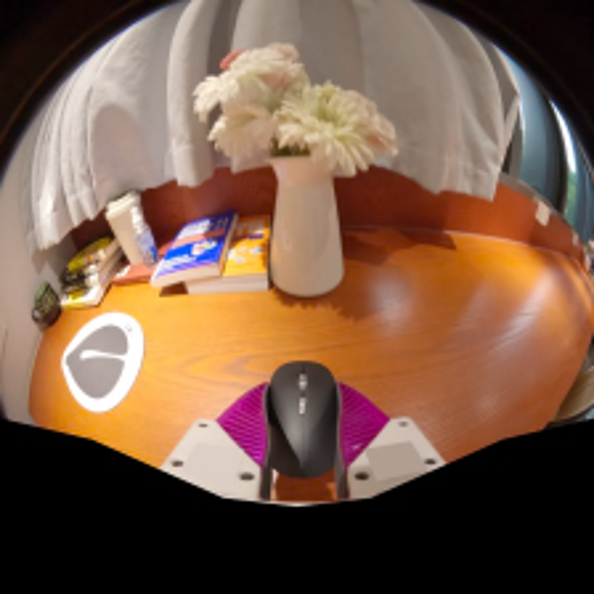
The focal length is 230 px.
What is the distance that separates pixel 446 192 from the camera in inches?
18.69

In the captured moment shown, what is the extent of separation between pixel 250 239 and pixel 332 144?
0.294 meters

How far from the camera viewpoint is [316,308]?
0.362 metres

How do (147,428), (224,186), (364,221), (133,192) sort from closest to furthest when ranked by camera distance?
(147,428), (133,192), (224,186), (364,221)

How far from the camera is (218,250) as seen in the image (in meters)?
0.381

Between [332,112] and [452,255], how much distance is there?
0.453m

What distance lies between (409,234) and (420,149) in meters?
0.267

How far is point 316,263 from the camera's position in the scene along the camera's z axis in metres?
0.347

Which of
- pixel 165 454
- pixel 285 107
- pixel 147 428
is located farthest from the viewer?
pixel 147 428

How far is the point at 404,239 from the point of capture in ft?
1.662

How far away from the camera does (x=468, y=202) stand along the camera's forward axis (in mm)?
489

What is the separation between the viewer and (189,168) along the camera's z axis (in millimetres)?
281

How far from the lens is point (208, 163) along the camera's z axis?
316 mm

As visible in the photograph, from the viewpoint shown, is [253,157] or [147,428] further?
[253,157]

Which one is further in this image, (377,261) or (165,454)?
(377,261)

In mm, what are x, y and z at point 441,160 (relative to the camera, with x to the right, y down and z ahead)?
(231, -218, 267)

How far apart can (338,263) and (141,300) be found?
0.382 m

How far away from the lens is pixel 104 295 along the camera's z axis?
40.5 centimetres

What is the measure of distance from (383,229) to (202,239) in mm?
426

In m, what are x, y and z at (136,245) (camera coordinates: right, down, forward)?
(-0.350, -0.111, 0.406)

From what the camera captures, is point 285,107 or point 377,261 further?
point 377,261

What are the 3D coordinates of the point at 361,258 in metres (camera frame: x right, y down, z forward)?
(0.130, -0.076, 0.453)

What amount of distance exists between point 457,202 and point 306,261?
50.6 cm
